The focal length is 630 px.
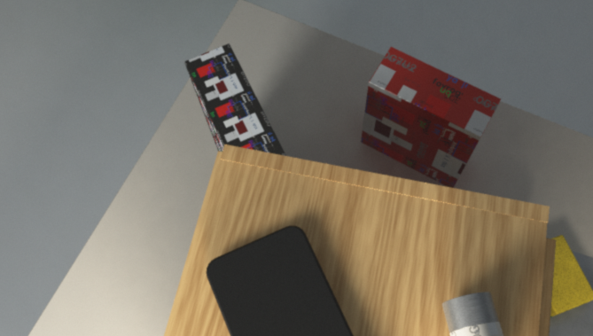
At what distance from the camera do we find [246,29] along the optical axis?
44.65 inches

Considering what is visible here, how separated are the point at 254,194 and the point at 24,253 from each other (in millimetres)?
1493

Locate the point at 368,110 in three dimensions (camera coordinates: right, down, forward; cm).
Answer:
(10.6, -8.5, 93.1)

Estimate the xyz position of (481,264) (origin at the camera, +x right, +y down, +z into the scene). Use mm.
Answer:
(131, 68, 445)

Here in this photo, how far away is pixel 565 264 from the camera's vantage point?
91.7cm

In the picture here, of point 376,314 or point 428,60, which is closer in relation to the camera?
point 376,314

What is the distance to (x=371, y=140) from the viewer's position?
1013mm

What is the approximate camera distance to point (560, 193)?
3.265ft

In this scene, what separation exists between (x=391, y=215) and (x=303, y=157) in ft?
1.90

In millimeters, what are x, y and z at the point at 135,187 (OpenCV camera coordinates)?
(-259, 31, 1028)

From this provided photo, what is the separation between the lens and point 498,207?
0.46m

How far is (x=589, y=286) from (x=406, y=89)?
1.295 feet

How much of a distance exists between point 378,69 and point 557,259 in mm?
386

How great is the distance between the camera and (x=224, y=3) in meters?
2.06

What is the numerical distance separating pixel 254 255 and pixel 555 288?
2.038ft

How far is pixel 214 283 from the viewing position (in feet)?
1.44

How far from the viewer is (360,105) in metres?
1.07

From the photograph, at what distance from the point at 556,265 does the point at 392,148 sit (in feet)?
0.98

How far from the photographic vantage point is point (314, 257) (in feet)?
1.46
